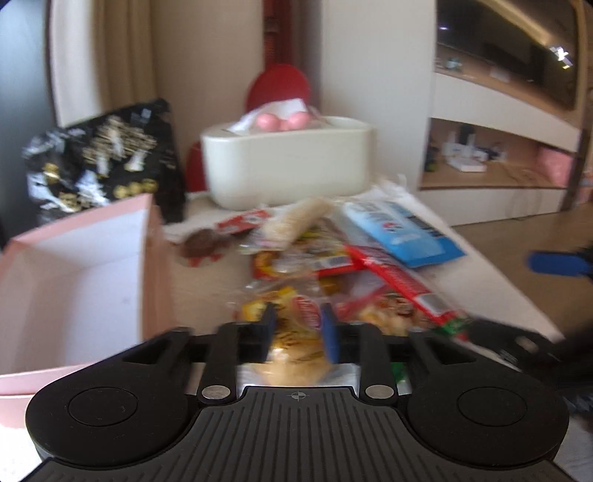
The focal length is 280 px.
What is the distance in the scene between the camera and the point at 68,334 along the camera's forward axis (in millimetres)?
181

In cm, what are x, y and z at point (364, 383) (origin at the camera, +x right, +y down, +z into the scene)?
(1.7, 3.6, 6.4)

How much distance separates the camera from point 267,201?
0.35m

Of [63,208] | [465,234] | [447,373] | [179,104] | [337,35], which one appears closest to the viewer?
[447,373]

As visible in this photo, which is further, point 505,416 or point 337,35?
point 337,35

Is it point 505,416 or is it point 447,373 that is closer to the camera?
point 505,416

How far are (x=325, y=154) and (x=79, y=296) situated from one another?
0.33m

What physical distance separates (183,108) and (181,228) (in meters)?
0.47

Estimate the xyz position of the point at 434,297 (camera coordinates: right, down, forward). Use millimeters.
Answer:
(109, 41, 199)

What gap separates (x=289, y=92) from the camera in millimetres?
562

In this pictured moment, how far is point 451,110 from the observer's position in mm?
921

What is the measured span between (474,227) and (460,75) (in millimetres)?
821

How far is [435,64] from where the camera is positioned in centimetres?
78.5

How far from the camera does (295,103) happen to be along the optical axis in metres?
0.36

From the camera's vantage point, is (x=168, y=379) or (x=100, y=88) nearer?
(x=168, y=379)

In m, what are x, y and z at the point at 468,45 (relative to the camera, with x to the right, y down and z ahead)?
(0.808, -0.944, 0.857)

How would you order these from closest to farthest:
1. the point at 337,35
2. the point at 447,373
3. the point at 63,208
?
the point at 447,373 < the point at 63,208 < the point at 337,35

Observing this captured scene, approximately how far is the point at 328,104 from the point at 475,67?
0.86m

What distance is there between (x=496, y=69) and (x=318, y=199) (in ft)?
5.02

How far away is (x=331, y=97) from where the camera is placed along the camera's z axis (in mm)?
826

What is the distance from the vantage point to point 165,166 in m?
0.30

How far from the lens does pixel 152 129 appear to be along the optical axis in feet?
0.92

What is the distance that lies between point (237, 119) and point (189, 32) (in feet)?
0.94
